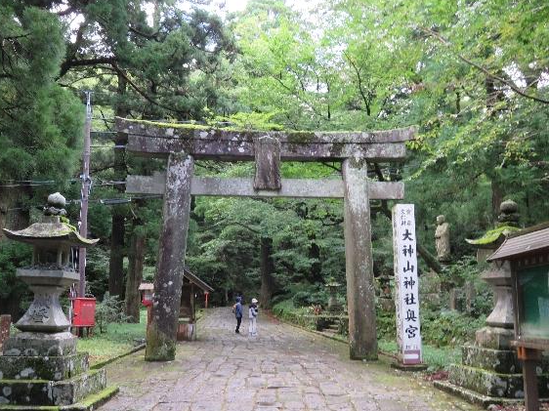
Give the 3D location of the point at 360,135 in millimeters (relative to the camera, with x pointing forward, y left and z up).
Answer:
(10187, -1897, 1536)

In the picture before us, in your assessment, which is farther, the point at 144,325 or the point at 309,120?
the point at 144,325

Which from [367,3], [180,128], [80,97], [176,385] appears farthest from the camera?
[80,97]

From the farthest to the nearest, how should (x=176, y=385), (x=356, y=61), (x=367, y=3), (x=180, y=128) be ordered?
(x=356, y=61) → (x=180, y=128) → (x=367, y=3) → (x=176, y=385)

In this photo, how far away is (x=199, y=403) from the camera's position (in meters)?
5.48

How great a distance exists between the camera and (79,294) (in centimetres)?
1352

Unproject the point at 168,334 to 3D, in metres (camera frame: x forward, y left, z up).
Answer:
(9.18, 2.11, -2.57)

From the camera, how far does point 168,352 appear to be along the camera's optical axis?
916 centimetres

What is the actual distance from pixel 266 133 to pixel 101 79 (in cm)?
959

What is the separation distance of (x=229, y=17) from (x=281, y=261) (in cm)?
1542

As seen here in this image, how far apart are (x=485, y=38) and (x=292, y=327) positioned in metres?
15.8

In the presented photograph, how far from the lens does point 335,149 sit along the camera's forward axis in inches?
405

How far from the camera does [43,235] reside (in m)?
5.41

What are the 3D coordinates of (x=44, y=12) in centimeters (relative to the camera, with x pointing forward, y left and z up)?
(901, 437, 367)

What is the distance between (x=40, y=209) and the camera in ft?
40.6

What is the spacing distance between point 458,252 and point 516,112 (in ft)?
26.5

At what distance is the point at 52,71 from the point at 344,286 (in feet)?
51.8

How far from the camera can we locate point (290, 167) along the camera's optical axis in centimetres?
1376

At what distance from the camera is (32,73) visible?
876cm

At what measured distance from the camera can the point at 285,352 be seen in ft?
35.9

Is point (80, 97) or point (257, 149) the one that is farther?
point (80, 97)

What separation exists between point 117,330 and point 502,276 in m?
13.5
